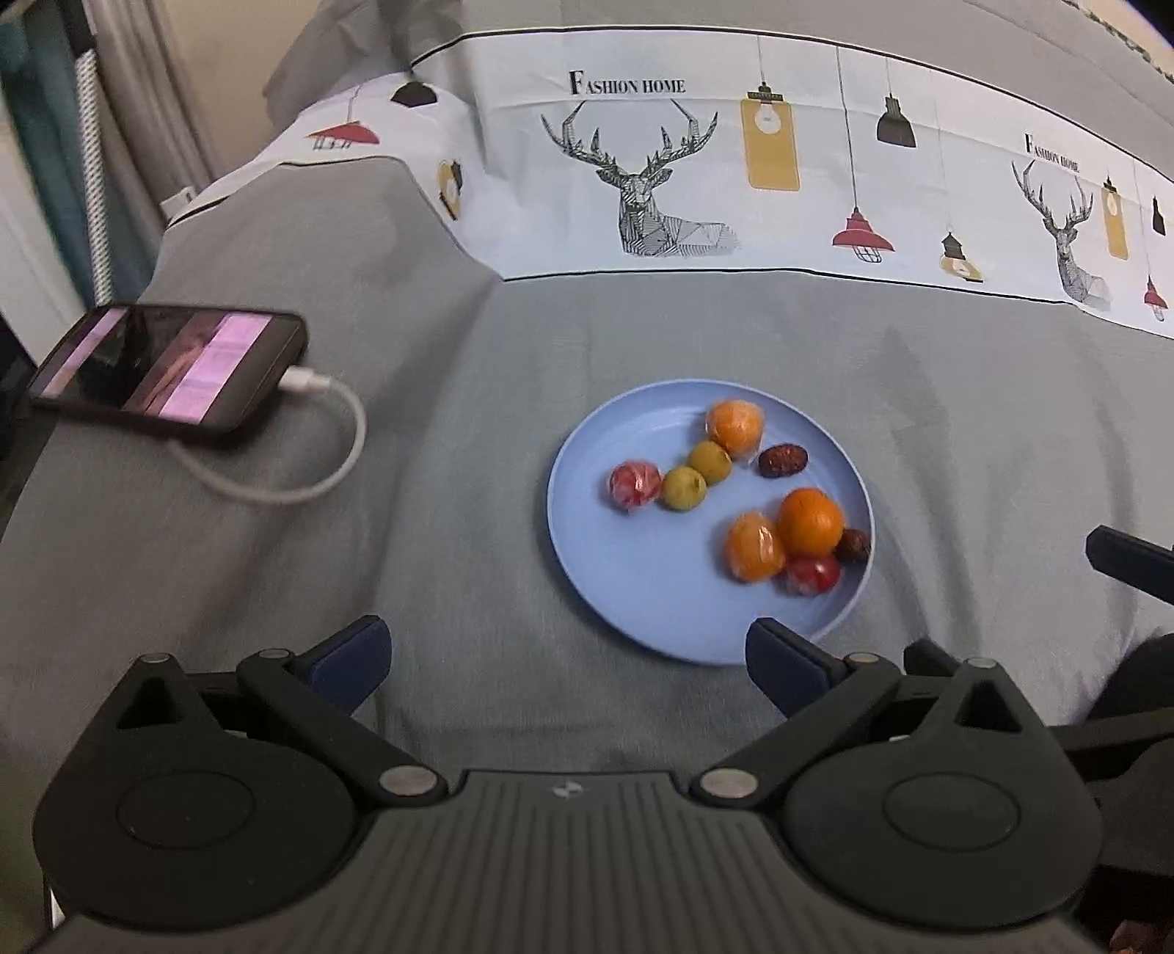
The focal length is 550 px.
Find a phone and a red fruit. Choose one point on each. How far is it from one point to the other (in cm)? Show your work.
Phone: at (189, 372), depth ≈ 19.4 cm
Red fruit: at (633, 485), depth ≈ 31.7 cm
Gap in the image plane ≈ 21.0 cm
Depth gap = 31.7 - 19.4 = 12.3 cm
Total distance = sqrt(gap in the image plane^2 + depth gap^2) = sqrt(21.0^2 + 12.3^2) = 24.3 cm
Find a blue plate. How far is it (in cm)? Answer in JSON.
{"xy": [650, 568], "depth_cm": 30.9}
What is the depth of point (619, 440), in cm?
35.7
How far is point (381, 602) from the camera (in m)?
0.288
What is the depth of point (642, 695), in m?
0.264
